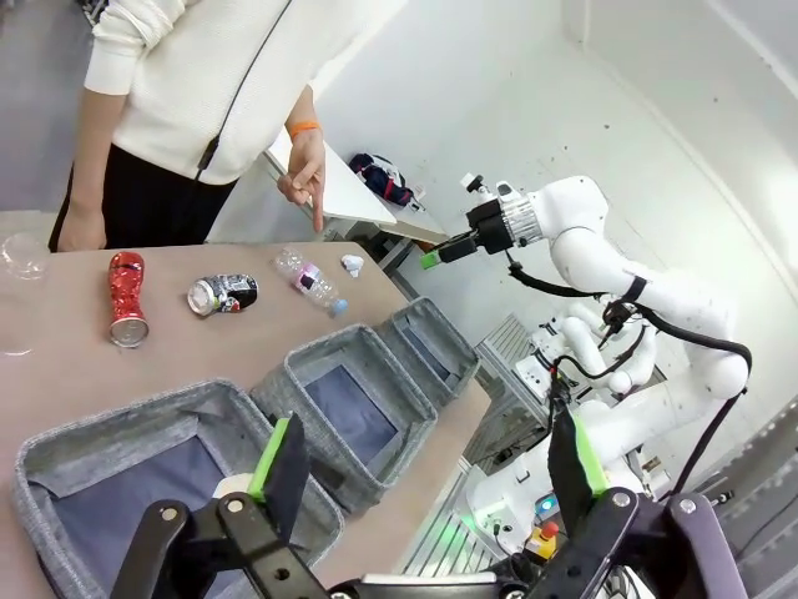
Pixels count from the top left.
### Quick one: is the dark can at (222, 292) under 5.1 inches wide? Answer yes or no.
yes

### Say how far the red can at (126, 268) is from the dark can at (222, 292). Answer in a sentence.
A string stretched from the red can at (126, 268) to the dark can at (222, 292) would measure 6.3 inches.

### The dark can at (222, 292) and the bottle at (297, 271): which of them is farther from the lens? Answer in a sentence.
Of the dark can at (222, 292) and the bottle at (297, 271), the camera is farther from the bottle.

